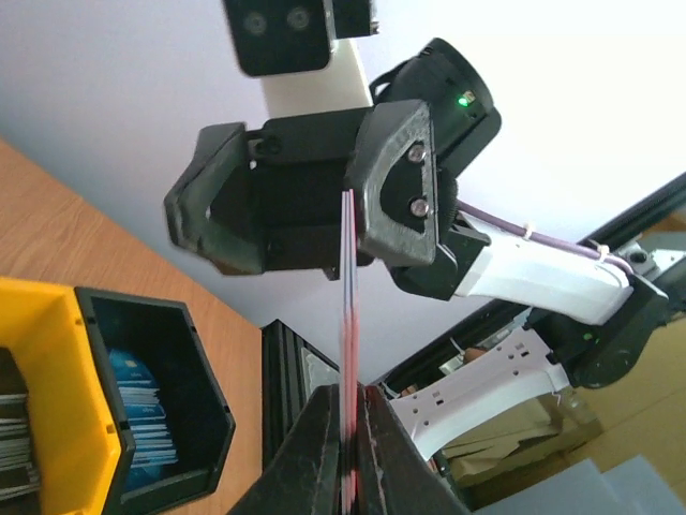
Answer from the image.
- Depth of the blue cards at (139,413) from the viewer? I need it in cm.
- ~37.8 centimeters.
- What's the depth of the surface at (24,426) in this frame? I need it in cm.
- ~29.8 centimeters.
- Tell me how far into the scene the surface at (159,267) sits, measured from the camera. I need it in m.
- ~0.579 meters.
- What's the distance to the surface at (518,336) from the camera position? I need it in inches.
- ~18.3 inches.
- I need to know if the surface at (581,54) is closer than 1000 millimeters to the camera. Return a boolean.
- True
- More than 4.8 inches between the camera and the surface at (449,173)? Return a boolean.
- True
